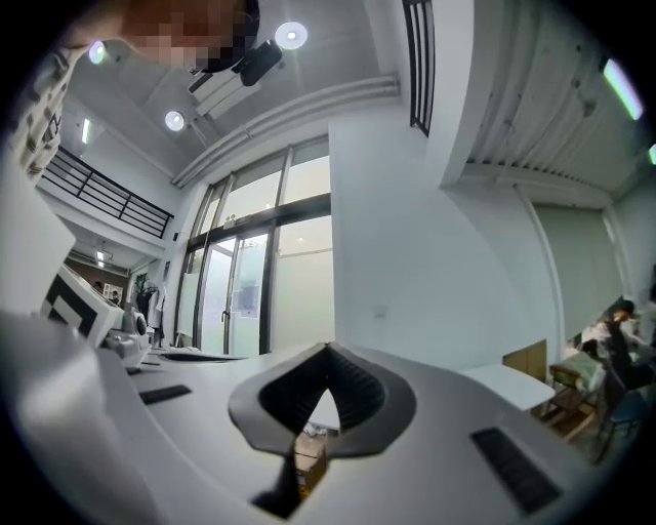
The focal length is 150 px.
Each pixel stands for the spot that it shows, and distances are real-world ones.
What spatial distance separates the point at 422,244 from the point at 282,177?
2.325m

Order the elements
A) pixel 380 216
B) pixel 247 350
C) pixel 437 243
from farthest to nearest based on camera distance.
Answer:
pixel 247 350, pixel 380 216, pixel 437 243

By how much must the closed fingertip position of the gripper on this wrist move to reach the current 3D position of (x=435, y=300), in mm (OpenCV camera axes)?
(823, 232, 941)

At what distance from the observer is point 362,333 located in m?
1.145

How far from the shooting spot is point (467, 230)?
43.28 inches

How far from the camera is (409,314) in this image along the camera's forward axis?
1082 mm

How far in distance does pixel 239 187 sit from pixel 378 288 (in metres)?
3.368

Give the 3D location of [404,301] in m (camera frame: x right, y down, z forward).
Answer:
(0.582, 0.295, 1.120)

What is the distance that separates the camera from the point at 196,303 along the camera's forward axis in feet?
6.964

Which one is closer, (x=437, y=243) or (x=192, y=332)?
(x=437, y=243)

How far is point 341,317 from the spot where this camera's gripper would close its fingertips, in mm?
1177

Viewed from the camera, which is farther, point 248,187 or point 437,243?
point 248,187

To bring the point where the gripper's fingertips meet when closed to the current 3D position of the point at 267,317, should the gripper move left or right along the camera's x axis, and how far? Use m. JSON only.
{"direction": "left", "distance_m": 0.736}

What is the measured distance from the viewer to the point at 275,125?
2.374 meters

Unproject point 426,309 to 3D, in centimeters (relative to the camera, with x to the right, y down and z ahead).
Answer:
(74.7, 34.7, 105.2)

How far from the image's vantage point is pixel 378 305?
1.172 m

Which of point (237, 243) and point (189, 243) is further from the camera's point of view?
point (189, 243)

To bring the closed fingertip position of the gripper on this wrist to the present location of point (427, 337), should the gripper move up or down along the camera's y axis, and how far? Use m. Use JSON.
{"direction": "down", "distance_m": 0.502}

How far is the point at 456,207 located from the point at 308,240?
5.483 ft

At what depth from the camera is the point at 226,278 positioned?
2145 mm

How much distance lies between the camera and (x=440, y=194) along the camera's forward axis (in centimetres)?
126.1

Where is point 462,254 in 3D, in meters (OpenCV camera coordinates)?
(1.121, -0.078, 1.066)

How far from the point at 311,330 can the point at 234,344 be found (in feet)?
3.936

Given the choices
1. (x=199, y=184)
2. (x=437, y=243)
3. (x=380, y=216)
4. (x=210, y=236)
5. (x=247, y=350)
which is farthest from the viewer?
(x=199, y=184)

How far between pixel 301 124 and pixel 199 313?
386.5 centimetres

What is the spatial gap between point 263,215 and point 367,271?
5.707 feet

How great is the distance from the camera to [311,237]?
1923 mm
